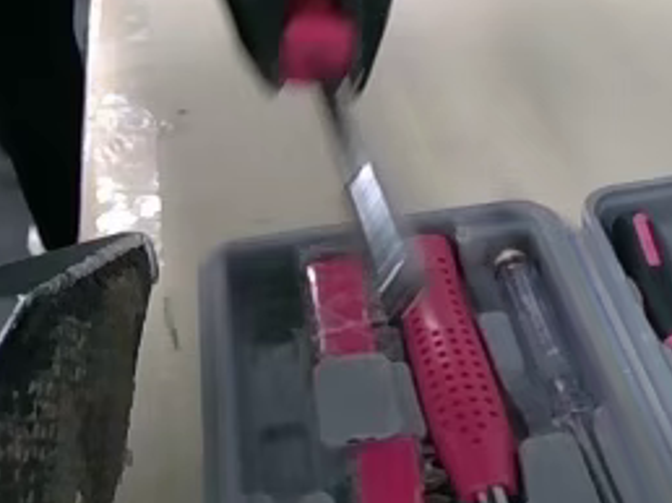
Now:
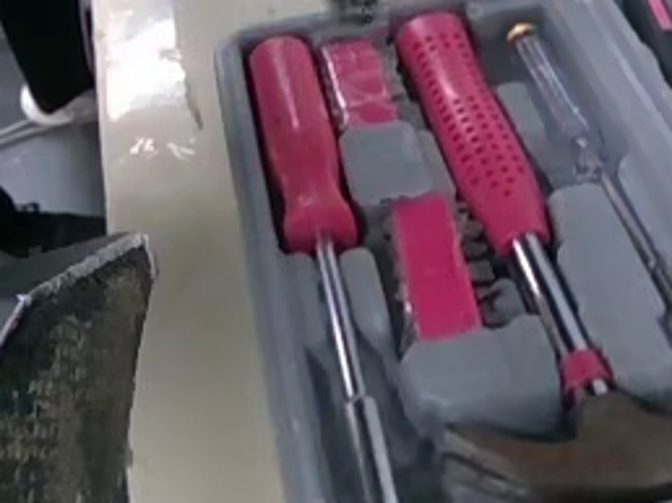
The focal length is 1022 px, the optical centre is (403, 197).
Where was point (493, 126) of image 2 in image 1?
[470, 363]
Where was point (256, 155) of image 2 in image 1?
[225, 380]
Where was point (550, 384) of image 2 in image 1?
out of view
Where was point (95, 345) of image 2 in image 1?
on the gripper
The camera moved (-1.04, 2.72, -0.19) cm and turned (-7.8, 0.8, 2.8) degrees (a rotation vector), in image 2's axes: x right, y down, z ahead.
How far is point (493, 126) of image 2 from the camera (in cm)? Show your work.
Same point in image 1: (470, 363)
Lens distortion: small
Corrected for the turn = (470, 363) rotated by (7.8, -0.8, -2.8) degrees = (459, 219)
Parallax in y = 219 - 126 = 93 px
Pixels from centre = 219 - 197 = 22 px
Depth = (focal length * move down - pixels from centre * move ahead) / parallax = (1022 * 2.72 - 22 * (-0.19)) / 93 = (2779.84 - (-4.18)) / 93 = 2784.02 / 93 = 29.9 cm
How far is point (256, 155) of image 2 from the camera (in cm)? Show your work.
Same point in image 1: (225, 380)
Lens distortion: small
Corrected for the turn = (225, 380) rotated by (7.8, -0.8, -2.8) degrees = (219, 248)
Parallax in y = 248 - 155 = 93 px
Pixels from centre = 248 - 197 = 51 px
Depth = (focal length * move down - pixels from centre * move ahead) / parallax = (1022 * 2.72 - 51 * (-0.19)) / 93 = (2779.84 - (-9.69)) / 93 = 2789.53 / 93 = 30.0 cm
